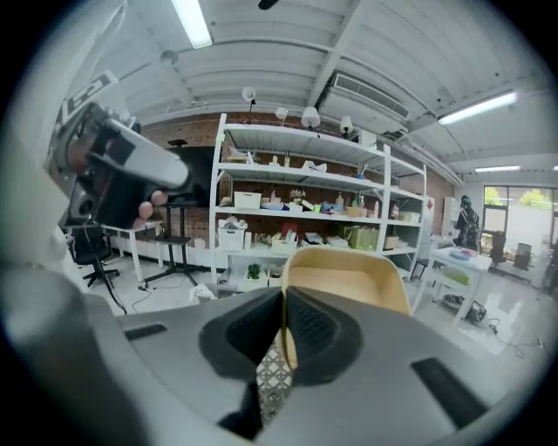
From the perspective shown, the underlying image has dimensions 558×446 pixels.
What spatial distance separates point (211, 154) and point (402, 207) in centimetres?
312.1

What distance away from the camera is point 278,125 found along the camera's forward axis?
1.75 meters

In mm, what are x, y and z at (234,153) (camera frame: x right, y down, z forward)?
(-512, -724, 1255)

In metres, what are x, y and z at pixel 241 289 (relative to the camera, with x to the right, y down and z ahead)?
(-0.446, 0.729, 1.292)

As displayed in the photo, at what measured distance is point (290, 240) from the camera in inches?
48.01

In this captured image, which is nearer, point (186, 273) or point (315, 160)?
point (186, 273)

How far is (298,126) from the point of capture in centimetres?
177.6

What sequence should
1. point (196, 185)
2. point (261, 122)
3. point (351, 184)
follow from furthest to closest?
point (261, 122) → point (351, 184) → point (196, 185)

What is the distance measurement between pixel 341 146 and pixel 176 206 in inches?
80.40

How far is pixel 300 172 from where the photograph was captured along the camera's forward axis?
122.1 cm

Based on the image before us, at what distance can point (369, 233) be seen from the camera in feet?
4.67

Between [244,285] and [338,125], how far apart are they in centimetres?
271.5

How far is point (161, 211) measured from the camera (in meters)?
1.67

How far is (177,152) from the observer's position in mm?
1195

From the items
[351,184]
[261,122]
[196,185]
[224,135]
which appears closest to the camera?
[224,135]

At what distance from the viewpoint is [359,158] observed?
1584 millimetres

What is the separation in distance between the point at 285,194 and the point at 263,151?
690 millimetres

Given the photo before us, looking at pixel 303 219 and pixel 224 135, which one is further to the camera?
pixel 303 219

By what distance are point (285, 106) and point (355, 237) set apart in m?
2.06

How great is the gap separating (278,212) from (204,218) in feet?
4.08

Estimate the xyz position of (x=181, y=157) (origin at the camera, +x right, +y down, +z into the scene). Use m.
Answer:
(-1.176, -0.753, 1.211)

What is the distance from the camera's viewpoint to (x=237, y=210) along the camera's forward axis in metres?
1.19

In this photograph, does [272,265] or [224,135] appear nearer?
[224,135]
